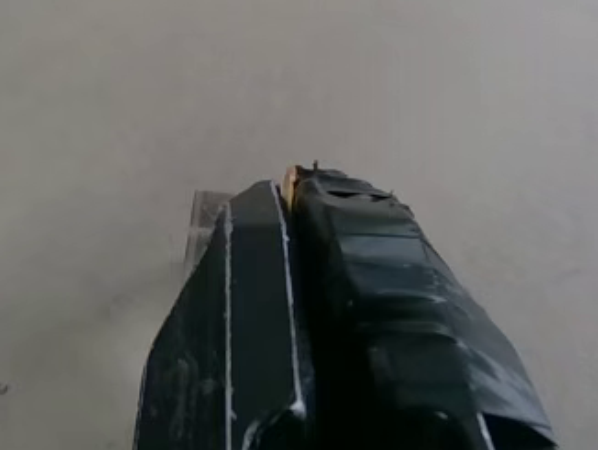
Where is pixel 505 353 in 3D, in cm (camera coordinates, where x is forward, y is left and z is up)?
(6.8, -1.8, -1.1)

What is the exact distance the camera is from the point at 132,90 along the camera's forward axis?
15.9 cm

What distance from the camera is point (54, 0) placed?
0.176 metres

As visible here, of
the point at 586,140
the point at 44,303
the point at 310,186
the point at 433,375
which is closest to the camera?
the point at 433,375

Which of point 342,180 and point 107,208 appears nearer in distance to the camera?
point 342,180

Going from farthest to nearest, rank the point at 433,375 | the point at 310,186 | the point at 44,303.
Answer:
1. the point at 44,303
2. the point at 310,186
3. the point at 433,375

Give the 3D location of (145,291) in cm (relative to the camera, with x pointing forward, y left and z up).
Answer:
(12.8, 2.7, -1.2)

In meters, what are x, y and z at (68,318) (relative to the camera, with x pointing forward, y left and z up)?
(0.124, 0.040, -0.016)

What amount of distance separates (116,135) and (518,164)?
86 millimetres

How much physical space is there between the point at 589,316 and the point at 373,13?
0.090m

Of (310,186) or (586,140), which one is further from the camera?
(586,140)

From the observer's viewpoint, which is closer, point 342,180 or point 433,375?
point 433,375

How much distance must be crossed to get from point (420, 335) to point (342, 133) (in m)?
0.097

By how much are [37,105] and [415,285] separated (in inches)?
4.43

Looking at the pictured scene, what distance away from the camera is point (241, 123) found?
156mm

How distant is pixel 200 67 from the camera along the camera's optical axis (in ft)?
0.542

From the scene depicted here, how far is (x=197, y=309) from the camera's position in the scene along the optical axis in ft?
0.229

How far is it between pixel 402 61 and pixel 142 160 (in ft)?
0.224

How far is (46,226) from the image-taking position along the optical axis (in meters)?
0.135

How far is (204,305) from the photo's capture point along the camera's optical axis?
70 mm

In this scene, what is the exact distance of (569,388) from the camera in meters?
0.130

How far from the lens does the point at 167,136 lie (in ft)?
0.497

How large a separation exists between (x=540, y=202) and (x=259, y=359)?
0.348 ft
